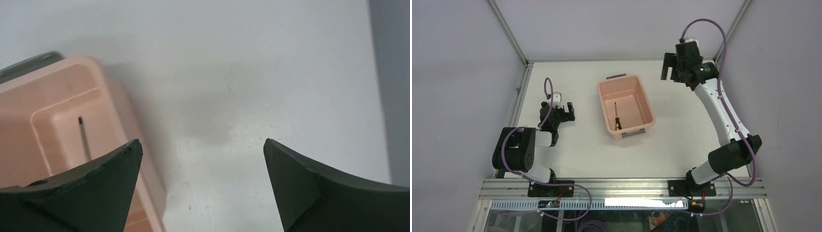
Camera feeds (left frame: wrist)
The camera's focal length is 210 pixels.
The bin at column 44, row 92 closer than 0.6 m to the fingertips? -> yes
